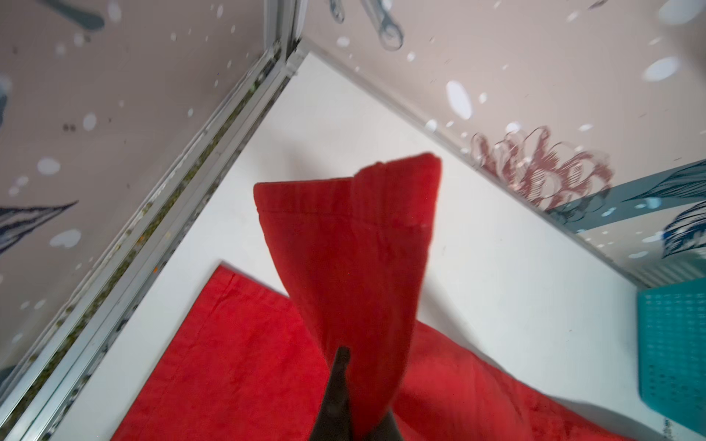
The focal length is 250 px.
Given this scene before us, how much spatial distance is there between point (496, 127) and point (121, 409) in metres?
0.537

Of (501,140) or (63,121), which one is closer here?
(63,121)

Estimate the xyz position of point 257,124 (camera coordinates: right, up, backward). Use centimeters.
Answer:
(-11.7, 10.6, -31.1)

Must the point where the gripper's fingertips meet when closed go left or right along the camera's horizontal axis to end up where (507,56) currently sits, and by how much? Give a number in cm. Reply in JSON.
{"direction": "right", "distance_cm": 19.1}

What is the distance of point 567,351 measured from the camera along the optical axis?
0.399 meters

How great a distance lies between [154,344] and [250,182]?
0.172 m

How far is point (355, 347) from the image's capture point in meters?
0.091

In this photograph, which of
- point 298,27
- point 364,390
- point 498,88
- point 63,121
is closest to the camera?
point 364,390

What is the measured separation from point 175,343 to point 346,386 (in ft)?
0.782

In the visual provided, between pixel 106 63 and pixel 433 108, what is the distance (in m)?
0.382

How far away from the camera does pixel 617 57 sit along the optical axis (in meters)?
0.265

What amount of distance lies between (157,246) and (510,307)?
47.3 cm

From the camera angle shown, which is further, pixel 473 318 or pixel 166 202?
pixel 473 318

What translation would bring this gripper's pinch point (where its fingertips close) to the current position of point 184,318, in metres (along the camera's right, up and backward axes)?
(-0.163, -0.043, -0.147)

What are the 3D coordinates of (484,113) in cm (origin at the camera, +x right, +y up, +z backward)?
(20.0, 14.3, -37.3)

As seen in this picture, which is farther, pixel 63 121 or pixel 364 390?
pixel 63 121

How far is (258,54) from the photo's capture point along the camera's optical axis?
36.9 cm

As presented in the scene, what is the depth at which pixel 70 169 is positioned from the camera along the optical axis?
188mm

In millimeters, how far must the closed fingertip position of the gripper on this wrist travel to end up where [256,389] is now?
210

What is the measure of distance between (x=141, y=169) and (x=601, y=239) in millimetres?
756

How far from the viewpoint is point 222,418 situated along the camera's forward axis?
0.232 meters

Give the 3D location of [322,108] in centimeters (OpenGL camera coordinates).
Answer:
(-4.0, 13.8, -34.3)

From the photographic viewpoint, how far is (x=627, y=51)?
25.8 centimetres

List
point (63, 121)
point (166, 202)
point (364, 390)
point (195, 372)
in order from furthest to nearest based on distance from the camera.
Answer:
point (166, 202) > point (195, 372) > point (63, 121) > point (364, 390)

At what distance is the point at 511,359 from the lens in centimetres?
35.9

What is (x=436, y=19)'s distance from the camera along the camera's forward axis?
11.73 inches

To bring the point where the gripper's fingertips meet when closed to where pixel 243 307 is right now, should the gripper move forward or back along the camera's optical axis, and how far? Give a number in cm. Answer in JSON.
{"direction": "forward", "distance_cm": 16.4}
